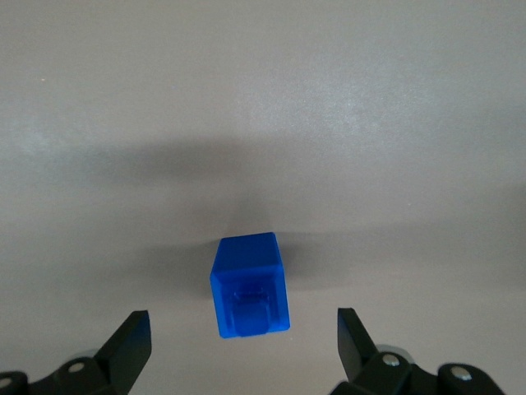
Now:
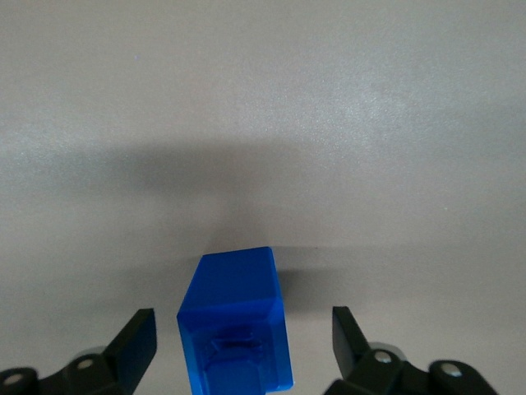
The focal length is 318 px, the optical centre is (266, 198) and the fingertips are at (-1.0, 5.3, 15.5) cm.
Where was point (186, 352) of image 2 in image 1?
[216, 300]
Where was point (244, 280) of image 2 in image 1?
[255, 254]
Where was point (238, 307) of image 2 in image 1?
[252, 271]
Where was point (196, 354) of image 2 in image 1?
[223, 301]
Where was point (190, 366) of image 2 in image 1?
[218, 309]
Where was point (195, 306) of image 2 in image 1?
[222, 269]
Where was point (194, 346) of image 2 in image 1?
[222, 296]
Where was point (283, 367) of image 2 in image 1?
[283, 313]
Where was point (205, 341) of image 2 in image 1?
[229, 293]
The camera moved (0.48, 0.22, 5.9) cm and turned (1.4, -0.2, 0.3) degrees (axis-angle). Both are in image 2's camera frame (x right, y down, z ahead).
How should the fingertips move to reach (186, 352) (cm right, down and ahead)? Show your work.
Match in image 1: (216, 300)
Lens distortion: small
Corrected for the turn = (216, 300) rotated by (-1.4, 0.2, -0.3) degrees = (217, 309)
Shift in y = 309 − 352 = -43 px
Pixels from centre = 309 − 198 = 111 px
Depth = (focal length × move down − pixels from centre × move ahead) / shift = (318 × 0.22 − 111 × 5.9) / (-43) = (69.96 − 654.9) / (-43) = -584.94 / (-43) = 13.6 cm
Right of the camera = (x − centre x) × depth / focal length = (186 − 266) × 13.6 / 318 = -3.4 cm
Down from the camera = (y − centre y) × depth / focal length = (352 − 198) × 13.6 / 318 = 6.6 cm
From the fingertips = (right, down, depth) − fingertips = (-3.4, 6.6, 13.6) − (-1.0, 5.3, 15.5) = (-2.4, 1.3, -1.9) cm
Between the fingers? maybe
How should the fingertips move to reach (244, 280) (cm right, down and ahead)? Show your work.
Match in image 1: (255, 254)
Lens distortion: small
Corrected for the turn = (255, 254) rotated by (-1.4, 0.2, -0.3) degrees = (256, 262)
Shift in y = 262 − 280 = -18 px
Pixels from centre = 262 − 198 = 64 px
Depth = (focal length × move down − pixels from centre × move ahead) / shift = (318 × 0.22 − 64 × 5.9) / (-18) = (69.96 − 377.6) / (-18) = -307.64 / (-18) = 17.1 cm
Right of the camera = (x − centre x) × depth / focal length = (244 − 266) × 17.1 / 318 = -1.2 cm
Down from the camera = (y − centre y) × depth / focal length = (280 − 198) × 17.1 / 318 = 4.4 cm
From the fingertips = (right, down, depth) − fingertips = (-1.2, 4.4, 17.1) − (-1.0, 5.3, 15.5) = (-0.2, -0.9, 1.6) cm
Between the fingers? no
